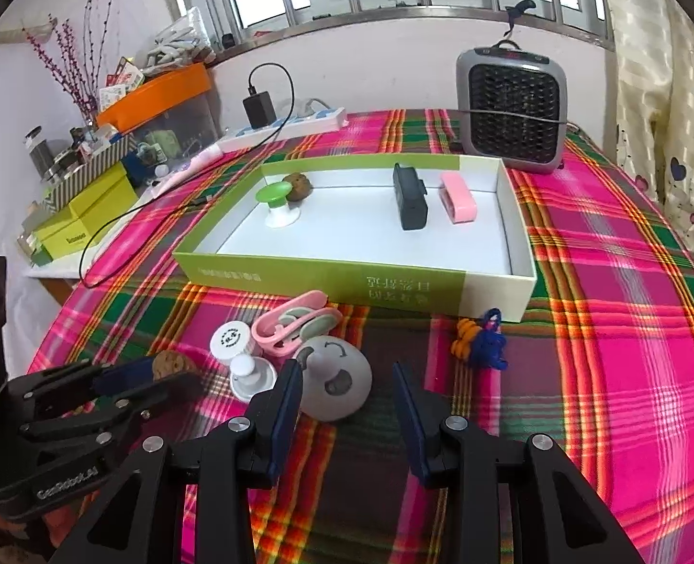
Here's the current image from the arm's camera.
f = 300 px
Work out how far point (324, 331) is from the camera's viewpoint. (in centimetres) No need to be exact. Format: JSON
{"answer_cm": 16}
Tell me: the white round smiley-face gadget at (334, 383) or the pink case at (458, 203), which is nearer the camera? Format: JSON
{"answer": "white round smiley-face gadget"}
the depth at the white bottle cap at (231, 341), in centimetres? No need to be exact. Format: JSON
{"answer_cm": 15}
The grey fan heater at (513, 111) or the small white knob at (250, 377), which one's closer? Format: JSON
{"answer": "small white knob"}
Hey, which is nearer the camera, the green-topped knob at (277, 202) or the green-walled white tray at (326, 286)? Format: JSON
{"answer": "green-walled white tray"}
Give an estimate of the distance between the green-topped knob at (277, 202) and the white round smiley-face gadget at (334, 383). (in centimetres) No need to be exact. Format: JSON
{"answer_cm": 17}
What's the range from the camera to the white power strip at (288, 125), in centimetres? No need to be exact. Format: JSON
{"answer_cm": 44}
